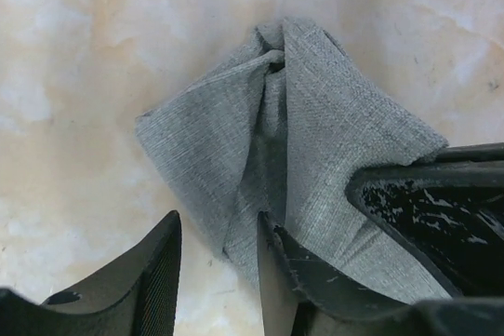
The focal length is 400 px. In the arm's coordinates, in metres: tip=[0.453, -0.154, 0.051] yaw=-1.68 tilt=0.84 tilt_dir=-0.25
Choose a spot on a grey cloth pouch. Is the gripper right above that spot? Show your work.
Grey cloth pouch: at (258, 142)
Where the gripper would land: (215, 217)
Gap right in the picture ≈ 0.018 m
Gap up in the picture ≈ 0.030 m
Picture right, in the arm's axes = (cos(yaw), sin(yaw)) = (cos(-1.68), sin(-1.68)) = (-0.109, -0.994)
Picture up, in the arm's axes = (-sin(yaw), cos(yaw)) = (0.994, -0.109)
Move = gap right · picture right + gap up · picture up = 0.018 · (-0.109, -0.994) + 0.030 · (0.994, -0.109) = (0.028, -0.021) m
Goal = tip + move = (0.453, -0.154) + (0.028, -0.021) = (0.481, -0.175) m
Length of the move = √(0.028² + (-0.021)²) = 0.035 m
Lined up (within 0.02 m)? 0.035 ≥ 0.02, so no
